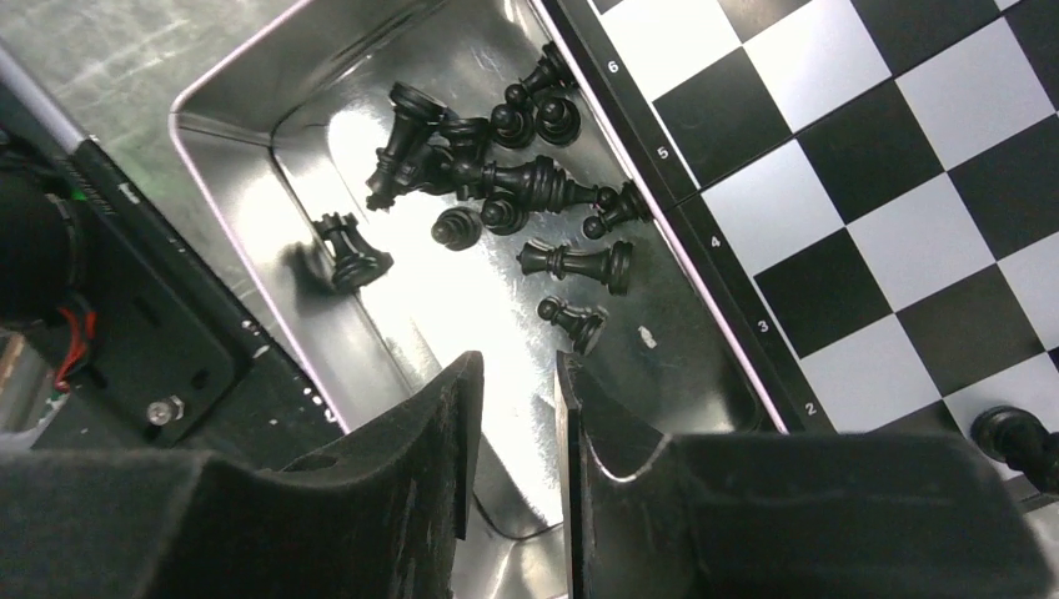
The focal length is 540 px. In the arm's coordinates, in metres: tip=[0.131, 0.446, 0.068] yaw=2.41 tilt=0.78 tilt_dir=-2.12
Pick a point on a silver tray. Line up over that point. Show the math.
Silver tray: at (250, 164)
Spot straight below the gripper: (549, 332)
Offset right in the image ≈ -0.104 m
Offset up in the image ≈ 0.061 m
Image right, in the arm's axes = (cos(yaw), sin(yaw)) = (cos(2.41), sin(2.41)) = (-0.744, 0.668)
Image up, in the arm's axes = (-sin(yaw), cos(yaw)) = (-0.668, -0.744)
Move = offset right * image right + offset up * image up = -0.104 * (-0.744, 0.668) + 0.061 * (-0.668, -0.744) = (0.037, -0.115) m
New position = tip + move = (0.131, 0.446) + (0.037, -0.115) = (0.168, 0.331) m
Length of the move = sqrt(0.037^2 + (-0.115)^2) = 0.121 m
Lined up before moving (within 0.02 m)? 0.121 >= 0.02, so no
